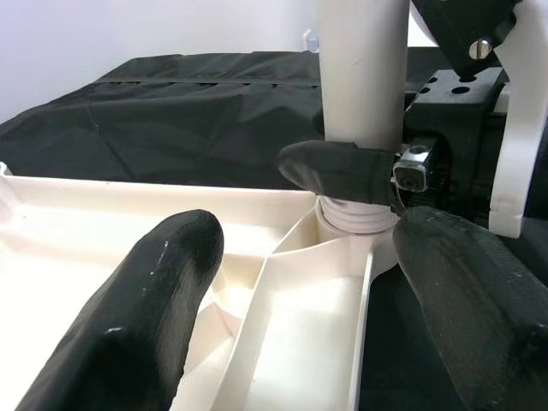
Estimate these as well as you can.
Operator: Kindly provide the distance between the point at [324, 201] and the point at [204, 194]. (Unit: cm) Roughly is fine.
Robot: Approximately 9 cm
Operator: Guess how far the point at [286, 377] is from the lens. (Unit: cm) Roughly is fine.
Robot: Approximately 15 cm
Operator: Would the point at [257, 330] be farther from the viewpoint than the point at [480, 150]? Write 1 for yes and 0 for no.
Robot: 1
